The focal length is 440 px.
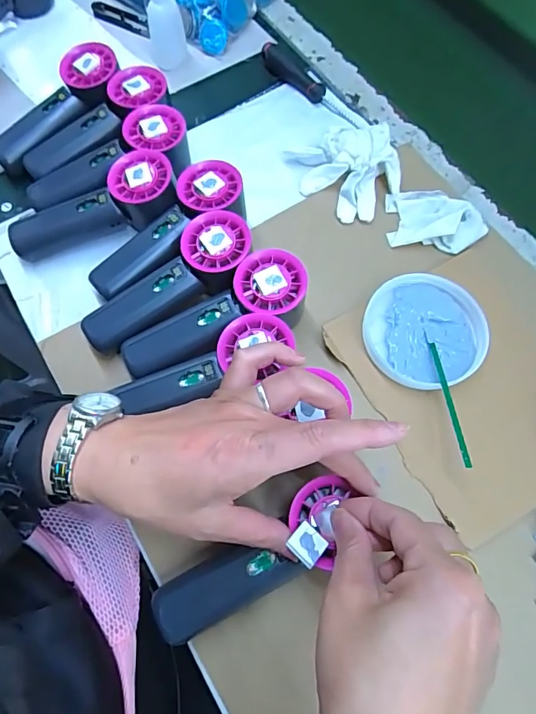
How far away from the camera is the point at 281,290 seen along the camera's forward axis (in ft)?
1.110

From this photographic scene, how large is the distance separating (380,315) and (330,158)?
6.72 inches

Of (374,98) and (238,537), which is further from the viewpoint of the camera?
(374,98)

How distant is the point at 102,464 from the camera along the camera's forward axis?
23.9 centimetres

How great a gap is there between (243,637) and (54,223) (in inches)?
14.60

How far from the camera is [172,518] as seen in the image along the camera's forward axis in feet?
0.775

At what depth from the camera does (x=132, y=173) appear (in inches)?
14.92

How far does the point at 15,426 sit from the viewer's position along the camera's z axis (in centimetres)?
24.8

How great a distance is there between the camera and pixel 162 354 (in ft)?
1.122

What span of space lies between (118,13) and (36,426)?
544 mm

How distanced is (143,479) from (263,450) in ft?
0.220

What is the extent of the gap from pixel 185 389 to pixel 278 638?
0.183 metres

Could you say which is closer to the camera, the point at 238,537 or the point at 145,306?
the point at 238,537

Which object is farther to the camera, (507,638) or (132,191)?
(132,191)

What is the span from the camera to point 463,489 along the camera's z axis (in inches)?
13.33

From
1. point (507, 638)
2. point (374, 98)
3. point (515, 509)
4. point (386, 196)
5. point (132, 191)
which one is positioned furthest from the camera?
point (374, 98)

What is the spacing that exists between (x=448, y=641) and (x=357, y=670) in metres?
0.038

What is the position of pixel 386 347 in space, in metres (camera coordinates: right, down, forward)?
(0.102, -0.008, 0.372)

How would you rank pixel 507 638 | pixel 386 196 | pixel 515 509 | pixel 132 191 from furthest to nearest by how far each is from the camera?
pixel 386 196 → pixel 132 191 → pixel 515 509 → pixel 507 638

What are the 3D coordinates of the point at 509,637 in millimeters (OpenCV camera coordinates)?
(166, 192, 299)

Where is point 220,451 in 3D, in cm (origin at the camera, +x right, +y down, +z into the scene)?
(-2.5, 4.9, 22.8)

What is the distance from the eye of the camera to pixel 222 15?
0.508 m

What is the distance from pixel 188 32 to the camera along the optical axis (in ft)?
1.677
